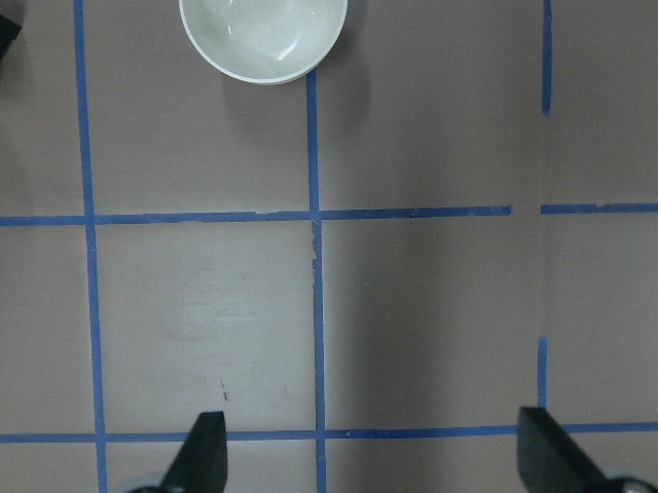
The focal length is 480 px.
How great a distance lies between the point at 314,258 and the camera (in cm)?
50.5

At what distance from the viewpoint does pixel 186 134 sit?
49.7 cm

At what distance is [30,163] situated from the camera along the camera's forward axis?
50.0 centimetres

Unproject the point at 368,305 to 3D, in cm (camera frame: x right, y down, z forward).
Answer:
(3.9, 6.1, 50.8)

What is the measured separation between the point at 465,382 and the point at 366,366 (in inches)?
4.24

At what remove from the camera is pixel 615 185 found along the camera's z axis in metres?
0.498

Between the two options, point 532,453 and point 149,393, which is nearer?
point 532,453

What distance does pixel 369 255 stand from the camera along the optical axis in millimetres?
504

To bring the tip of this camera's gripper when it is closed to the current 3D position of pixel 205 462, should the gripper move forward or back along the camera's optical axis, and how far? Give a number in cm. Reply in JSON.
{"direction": "back", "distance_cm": 3.8}

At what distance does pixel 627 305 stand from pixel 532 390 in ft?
0.446

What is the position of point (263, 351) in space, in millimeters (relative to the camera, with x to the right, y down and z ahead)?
(-73, 111, 512)

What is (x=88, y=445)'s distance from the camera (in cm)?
51.9

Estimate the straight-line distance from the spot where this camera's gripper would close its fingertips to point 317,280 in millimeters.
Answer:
348

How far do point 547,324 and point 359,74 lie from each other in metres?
0.330

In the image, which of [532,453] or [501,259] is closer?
[532,453]

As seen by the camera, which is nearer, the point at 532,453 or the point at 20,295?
the point at 532,453

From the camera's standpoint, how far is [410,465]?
519 millimetres

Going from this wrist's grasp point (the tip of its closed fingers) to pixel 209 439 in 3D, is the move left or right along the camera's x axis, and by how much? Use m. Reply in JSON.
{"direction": "left", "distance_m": 0.045}

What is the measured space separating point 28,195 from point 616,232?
2.038 feet

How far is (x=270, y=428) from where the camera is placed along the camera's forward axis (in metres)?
0.517

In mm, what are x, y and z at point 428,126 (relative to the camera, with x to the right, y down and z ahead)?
(100, -126, 495)

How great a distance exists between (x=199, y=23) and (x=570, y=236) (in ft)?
1.397

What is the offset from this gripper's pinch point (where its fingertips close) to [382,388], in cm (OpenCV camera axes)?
(4.3, 9.4, 35.3)

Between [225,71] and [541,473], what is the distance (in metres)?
0.396

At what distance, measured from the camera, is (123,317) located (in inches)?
20.07
